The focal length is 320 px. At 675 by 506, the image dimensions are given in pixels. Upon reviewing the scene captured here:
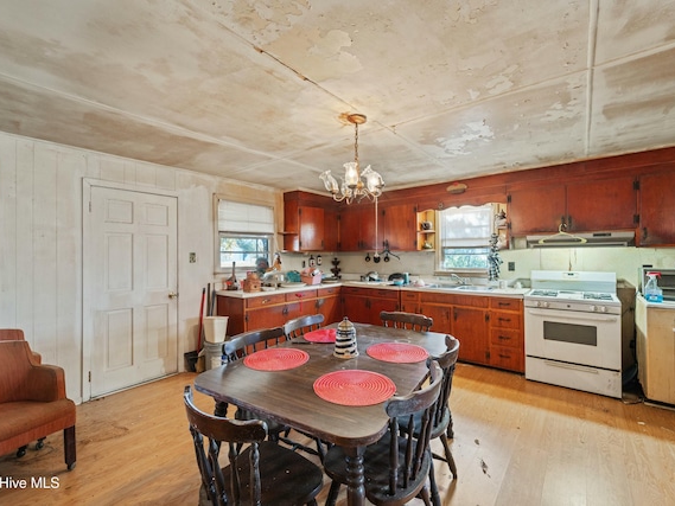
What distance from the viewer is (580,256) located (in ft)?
12.6

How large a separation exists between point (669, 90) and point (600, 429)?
246 cm

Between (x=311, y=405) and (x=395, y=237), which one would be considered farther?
(x=395, y=237)

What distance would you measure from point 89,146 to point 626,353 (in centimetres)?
593

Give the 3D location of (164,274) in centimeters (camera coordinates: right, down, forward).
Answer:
(-201, 25, 370)

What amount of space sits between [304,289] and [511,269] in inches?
109

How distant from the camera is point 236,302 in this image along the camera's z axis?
391cm

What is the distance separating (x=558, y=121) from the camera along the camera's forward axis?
258 centimetres

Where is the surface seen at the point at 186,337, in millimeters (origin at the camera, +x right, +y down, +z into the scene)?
(-1844, 1028, 3903)

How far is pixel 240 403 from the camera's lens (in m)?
1.41

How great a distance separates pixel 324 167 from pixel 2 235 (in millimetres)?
2994

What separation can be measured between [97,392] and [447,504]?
3287mm

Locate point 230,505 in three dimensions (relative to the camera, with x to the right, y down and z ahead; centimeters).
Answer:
(-41, 96, 122)

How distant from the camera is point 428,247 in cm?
485

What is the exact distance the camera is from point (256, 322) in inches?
155

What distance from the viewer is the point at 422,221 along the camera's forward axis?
489 cm

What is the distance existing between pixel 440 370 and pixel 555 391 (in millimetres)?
2559

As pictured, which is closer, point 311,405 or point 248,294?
point 311,405

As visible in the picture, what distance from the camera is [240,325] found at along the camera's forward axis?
3845mm

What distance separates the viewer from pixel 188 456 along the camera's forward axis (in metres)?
2.24

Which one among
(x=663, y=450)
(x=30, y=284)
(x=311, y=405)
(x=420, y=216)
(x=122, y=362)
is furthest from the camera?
(x=420, y=216)

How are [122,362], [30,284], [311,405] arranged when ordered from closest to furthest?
[311,405] → [30,284] → [122,362]

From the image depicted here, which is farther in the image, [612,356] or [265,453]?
[612,356]
